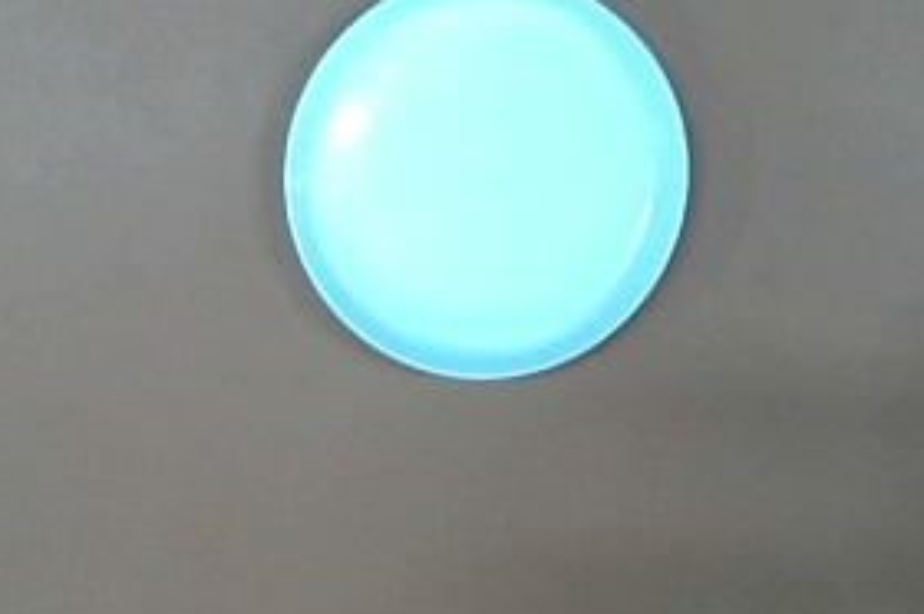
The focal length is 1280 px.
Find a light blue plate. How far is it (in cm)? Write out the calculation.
Position in the image: (490, 156)
Edges: (285, 174), (688, 174)
Size in pixels = 688 - 285 = 403 px
Actual size ~ 18.6 cm
Distance = focal length * actual size / size in pixels = 1280 * 18.6 / 403 = 59.1 cm
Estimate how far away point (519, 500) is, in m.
0.633
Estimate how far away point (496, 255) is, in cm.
60.7
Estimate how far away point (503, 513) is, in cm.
63.5
